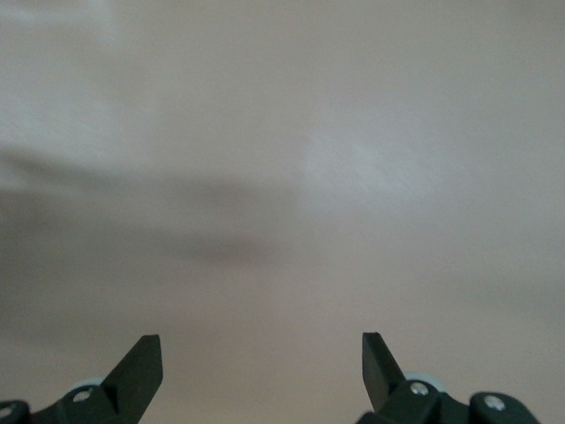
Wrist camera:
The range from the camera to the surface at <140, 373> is 12.8 centimetres.
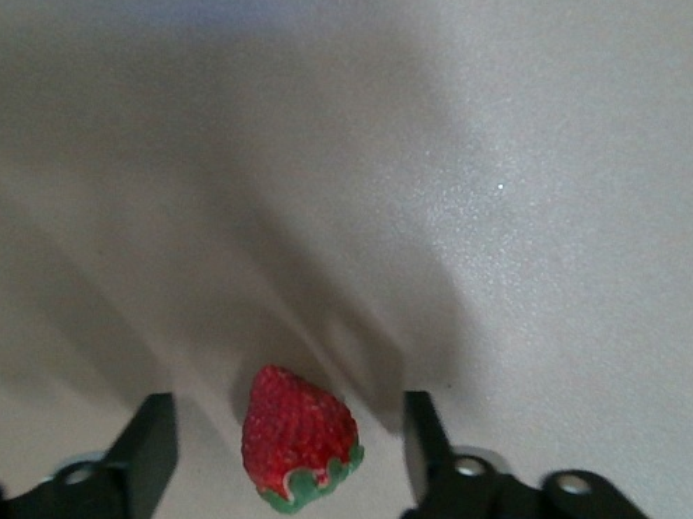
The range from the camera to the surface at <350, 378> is 15.4 centimetres.
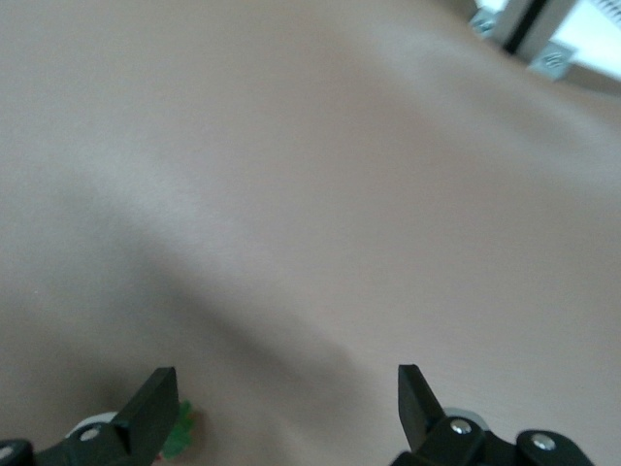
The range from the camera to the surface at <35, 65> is 29.8 centimetres.
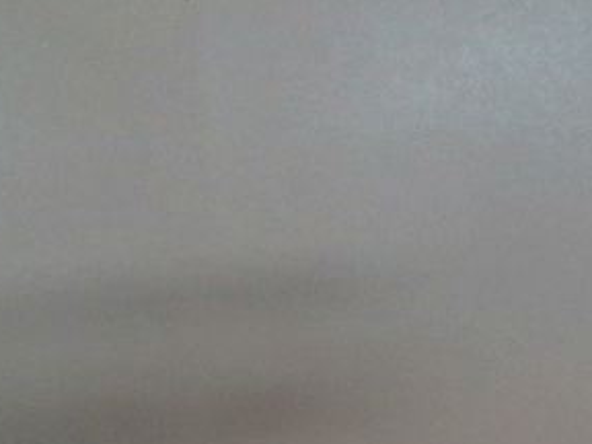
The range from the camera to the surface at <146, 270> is 64.4 centimetres.
